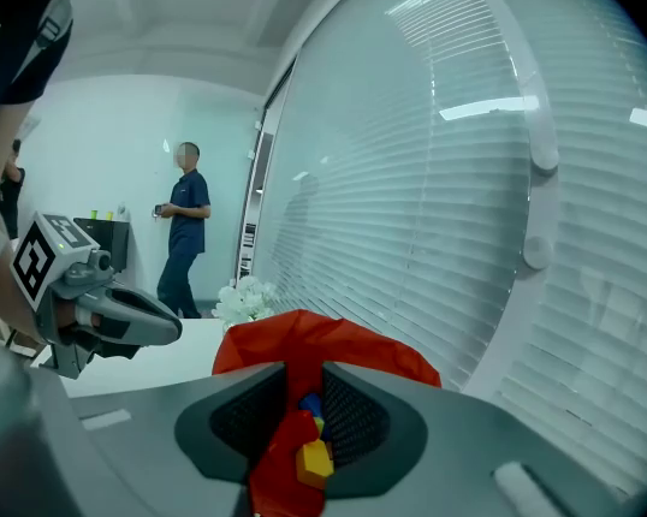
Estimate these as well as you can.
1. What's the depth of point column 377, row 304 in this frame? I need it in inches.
12in
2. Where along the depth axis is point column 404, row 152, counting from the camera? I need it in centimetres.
29cm
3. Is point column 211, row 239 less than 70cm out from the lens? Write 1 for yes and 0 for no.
0
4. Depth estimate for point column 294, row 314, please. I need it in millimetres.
189mm
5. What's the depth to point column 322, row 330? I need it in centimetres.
19cm
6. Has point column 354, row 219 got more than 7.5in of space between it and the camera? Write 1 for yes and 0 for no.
1
